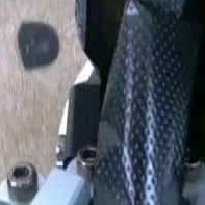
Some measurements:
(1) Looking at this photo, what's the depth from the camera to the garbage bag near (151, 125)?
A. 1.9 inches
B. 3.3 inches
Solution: B
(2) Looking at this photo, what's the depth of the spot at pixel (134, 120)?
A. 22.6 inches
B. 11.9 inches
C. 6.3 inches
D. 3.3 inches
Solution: D
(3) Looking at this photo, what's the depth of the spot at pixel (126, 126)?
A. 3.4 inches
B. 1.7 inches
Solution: A
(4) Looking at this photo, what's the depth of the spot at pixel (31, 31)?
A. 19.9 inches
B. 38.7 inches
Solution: A
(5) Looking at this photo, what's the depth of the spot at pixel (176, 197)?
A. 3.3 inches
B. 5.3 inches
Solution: A
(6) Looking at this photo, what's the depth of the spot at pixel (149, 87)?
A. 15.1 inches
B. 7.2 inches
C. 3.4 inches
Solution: C
